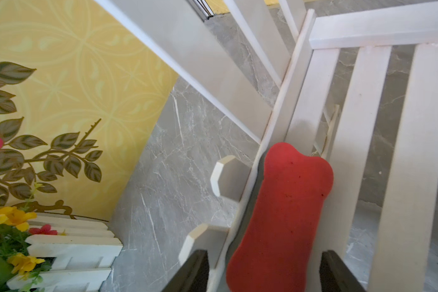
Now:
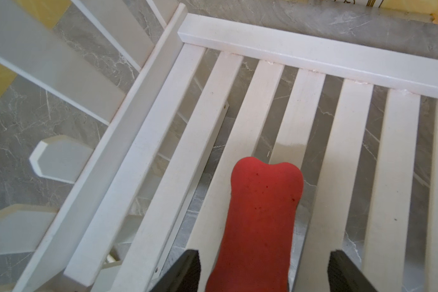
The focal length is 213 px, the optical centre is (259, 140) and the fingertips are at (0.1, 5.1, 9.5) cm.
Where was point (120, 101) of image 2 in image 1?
[268, 116]
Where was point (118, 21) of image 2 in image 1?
[266, 36]
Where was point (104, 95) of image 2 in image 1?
[257, 110]
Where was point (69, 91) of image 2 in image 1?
[237, 109]
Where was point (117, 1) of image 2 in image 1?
[267, 16]
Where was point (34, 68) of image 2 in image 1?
[218, 91]
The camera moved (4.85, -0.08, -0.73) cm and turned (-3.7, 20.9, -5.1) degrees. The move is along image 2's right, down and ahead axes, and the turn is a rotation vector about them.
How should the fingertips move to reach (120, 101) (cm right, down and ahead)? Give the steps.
In image 1: (268, 116)
Lens distortion: small
Without the rotation = (268, 116) rotated by (3.7, -20.9, 5.1) degrees = (191, 98)
Disparity in x = 191 - 120 = 71 px
Pixels from centre = 191 - 259 = -68 px
Depth = (focal length * move right - pixels from centre * move ahead) / disparity = (213 * 4.85 - (-68) * (-0.73)) / 71 = (1033.05 - 49.64) / 71 = 983.41 / 71 = 13.9 cm
Right of the camera ~ -9.2 cm
Down from the camera ~ -2.4 cm
From the fingertips = (right, down, depth) - fingertips = (-9.2, -2.4, 13.9) - (0.1, 5.1, 9.5) = (-9.3, -7.5, 4.4) cm
Between the fingers? no
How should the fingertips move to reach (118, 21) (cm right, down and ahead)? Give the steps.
In image 1: (266, 36)
Lens distortion: small
Without the rotation = (266, 36) rotated by (3.7, -20.9, 5.1) degrees = (196, 10)
Disparity in x = 196 - 118 = 78 px
Pixels from centre = 196 - 259 = -63 px
Depth = (focal length * move right - pixels from centre * move ahead) / disparity = (213 * 4.85 - (-63) * (-0.73)) / 78 = (1033.05 - 45.99) / 78 = 987.06 / 78 = 12.7 cm
Right of the camera ~ -8.5 cm
Down from the camera ~ -6.7 cm
From the fingertips = (right, down, depth) - fingertips = (-8.5, -6.7, 12.7) - (0.1, 5.1, 9.5) = (-8.6, -11.8, 3.2) cm
Between the fingers? no
